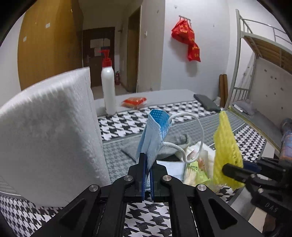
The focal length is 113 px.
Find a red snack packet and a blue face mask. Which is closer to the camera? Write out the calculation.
Red snack packet: pixel (135, 101), depth ~ 37.4 cm
Blue face mask: pixel (155, 135), depth ~ 9.3 cm
Compare the depths: 9.3 < 37.4
Closer to the camera: blue face mask
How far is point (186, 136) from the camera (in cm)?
21.3
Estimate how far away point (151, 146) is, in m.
0.097
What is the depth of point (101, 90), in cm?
298.0
